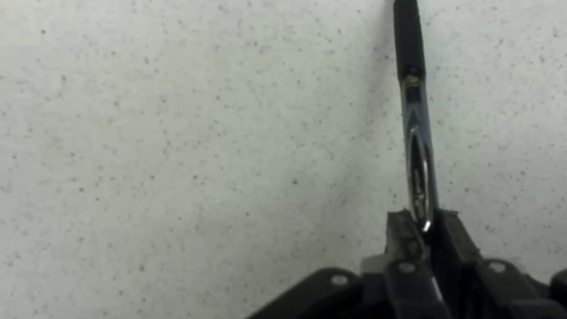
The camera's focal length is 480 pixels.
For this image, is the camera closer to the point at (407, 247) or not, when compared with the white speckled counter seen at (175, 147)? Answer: yes
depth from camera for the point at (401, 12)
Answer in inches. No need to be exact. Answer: 8
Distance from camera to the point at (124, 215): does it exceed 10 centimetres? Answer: yes
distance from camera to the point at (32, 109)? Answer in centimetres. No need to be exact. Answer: 24
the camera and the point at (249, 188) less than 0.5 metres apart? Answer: yes
